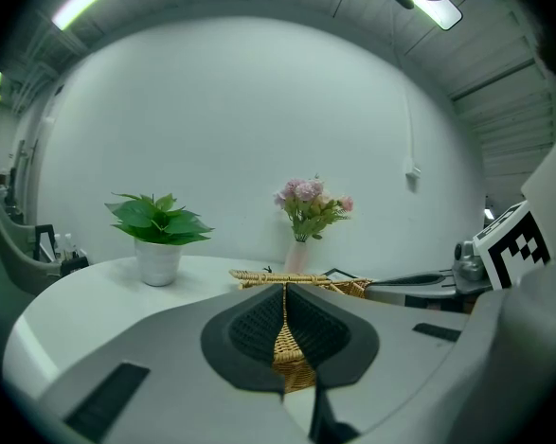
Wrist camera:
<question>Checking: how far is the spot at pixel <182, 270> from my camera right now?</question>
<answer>About 12.8 in.</answer>
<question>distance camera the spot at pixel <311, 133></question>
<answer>About 20.2 in.</answer>
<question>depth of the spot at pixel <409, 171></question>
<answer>About 21.8 in.</answer>
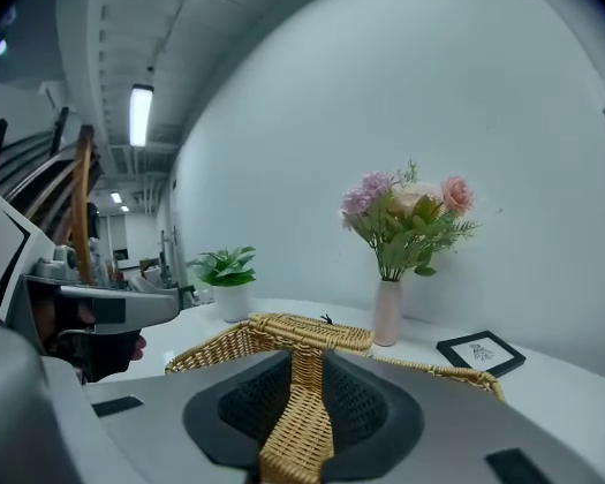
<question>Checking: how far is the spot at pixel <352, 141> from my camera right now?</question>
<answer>About 17.7 in.</answer>
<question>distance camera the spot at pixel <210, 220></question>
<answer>About 49.7 in.</answer>
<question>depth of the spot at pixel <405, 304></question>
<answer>About 14.8 in.</answer>
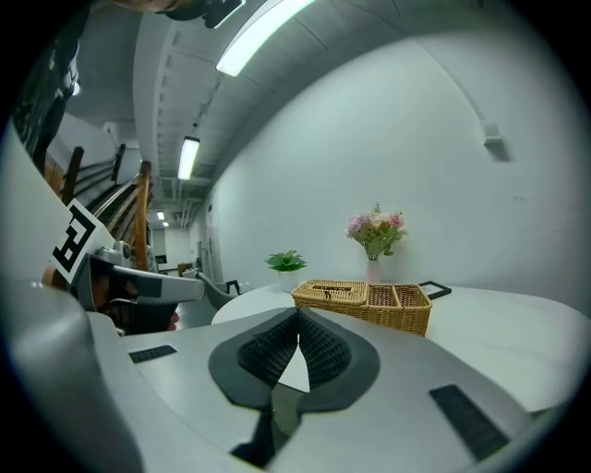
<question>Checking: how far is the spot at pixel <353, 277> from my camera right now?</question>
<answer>About 26.9 in.</answer>
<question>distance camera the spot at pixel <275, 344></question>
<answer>About 3.0 in.</answer>
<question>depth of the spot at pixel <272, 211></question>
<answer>About 44.7 in.</answer>
